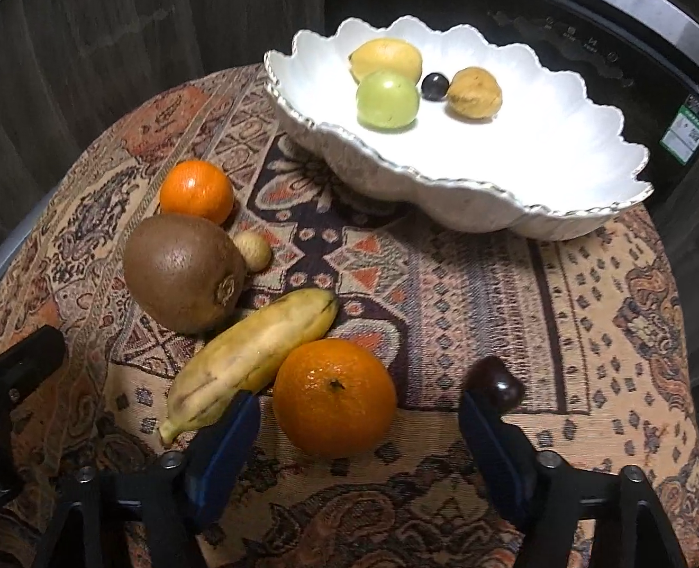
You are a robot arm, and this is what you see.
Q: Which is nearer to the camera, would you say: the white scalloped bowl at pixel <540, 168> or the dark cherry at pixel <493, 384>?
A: The dark cherry.
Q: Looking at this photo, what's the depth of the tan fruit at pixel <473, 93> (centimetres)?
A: 22.1 centimetres.
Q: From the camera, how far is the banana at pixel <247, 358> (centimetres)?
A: 12.4 centimetres.
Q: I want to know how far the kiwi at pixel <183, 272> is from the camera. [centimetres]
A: 12.2 centimetres.
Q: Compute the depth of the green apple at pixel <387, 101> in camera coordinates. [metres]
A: 0.206 metres.
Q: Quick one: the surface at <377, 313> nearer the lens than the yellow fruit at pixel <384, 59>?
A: Yes.
